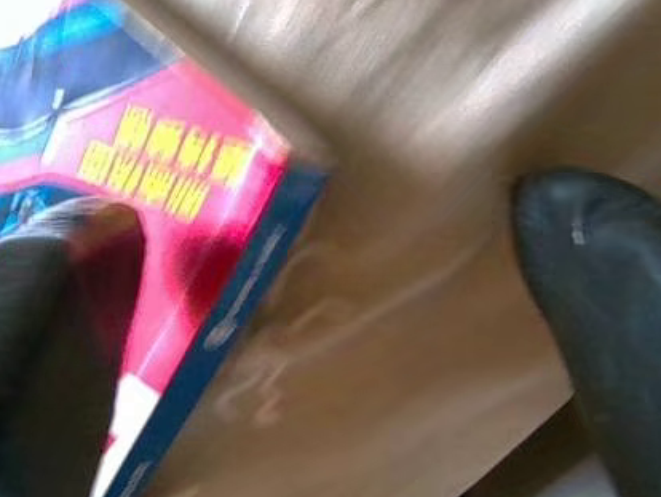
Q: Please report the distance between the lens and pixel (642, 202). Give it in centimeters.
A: 7.2 cm.
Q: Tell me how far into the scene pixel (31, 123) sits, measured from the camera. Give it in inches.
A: 4.3 in from the camera.
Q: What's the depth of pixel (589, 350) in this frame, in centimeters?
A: The camera is 7.6 cm from pixel (589, 350).
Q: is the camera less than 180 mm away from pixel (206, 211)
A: Yes
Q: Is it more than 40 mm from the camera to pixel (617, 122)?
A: Yes
